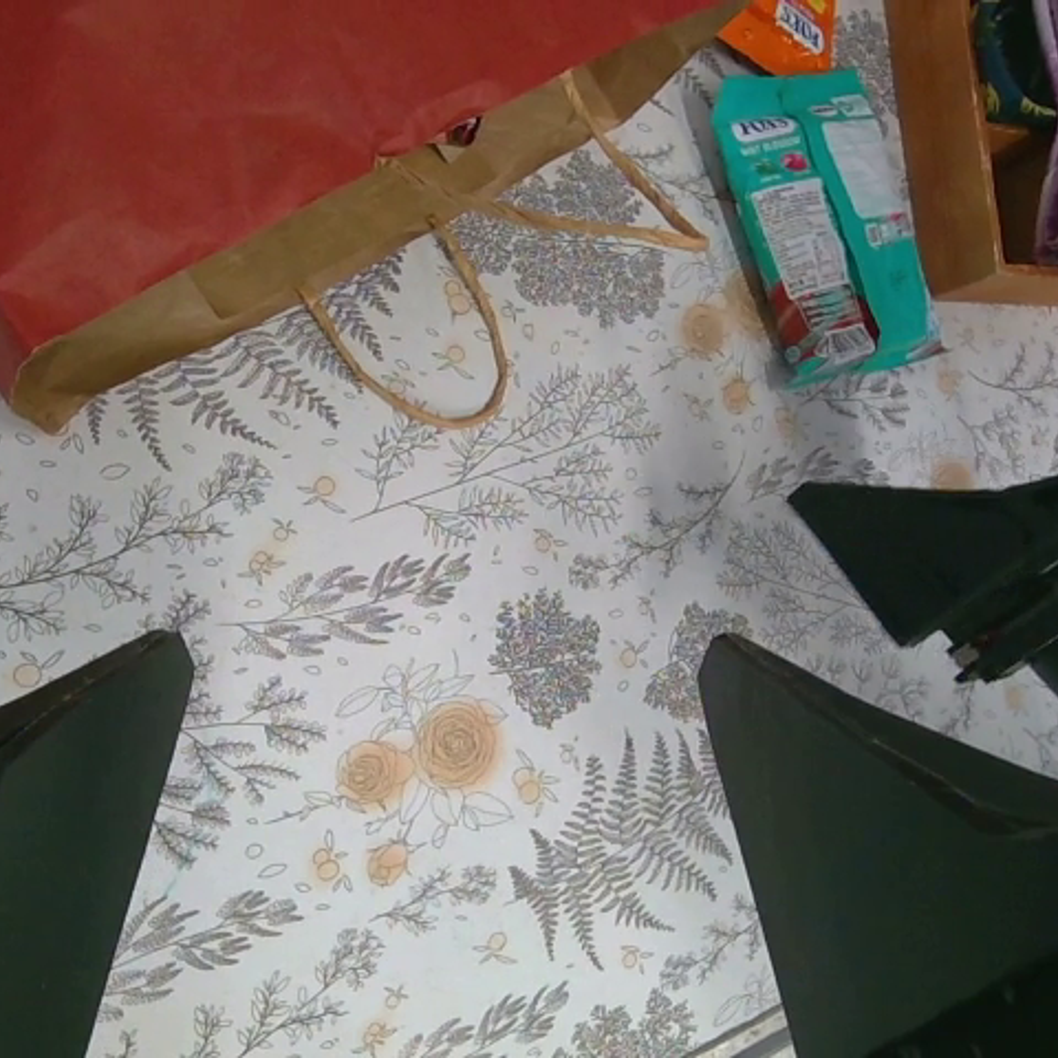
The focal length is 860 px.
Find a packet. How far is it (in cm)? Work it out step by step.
Location: (823, 210)
Edges: (781, 77), (872, 370)
Span in pixels = √((872 - 781)² + (370 - 77)²) = 307 px
True span ≈ 17.0 cm
Distance from the camera = focal length · true span / span in pixels = 860 · 17.0 / 307 = 47.6 cm
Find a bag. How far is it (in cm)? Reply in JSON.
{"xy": [117, 181], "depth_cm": 22.2}
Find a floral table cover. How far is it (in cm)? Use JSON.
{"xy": [446, 836], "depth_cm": 37.5}
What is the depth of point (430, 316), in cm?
39.0
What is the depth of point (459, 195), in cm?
39.5
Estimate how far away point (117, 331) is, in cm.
32.5
